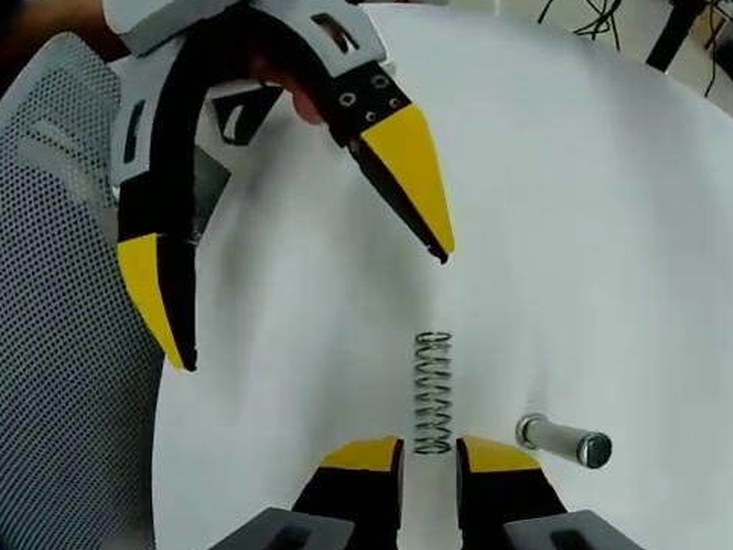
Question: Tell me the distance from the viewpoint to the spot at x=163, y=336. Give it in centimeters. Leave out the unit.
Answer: 8.8

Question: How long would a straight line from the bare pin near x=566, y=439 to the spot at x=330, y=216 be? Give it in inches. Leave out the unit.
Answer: 5.8

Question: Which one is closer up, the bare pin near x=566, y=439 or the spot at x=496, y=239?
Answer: bare pin near x=566, y=439

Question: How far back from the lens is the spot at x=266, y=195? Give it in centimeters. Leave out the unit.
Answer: 18.1

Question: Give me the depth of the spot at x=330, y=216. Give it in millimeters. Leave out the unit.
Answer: 167

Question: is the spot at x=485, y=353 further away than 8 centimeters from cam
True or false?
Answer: True

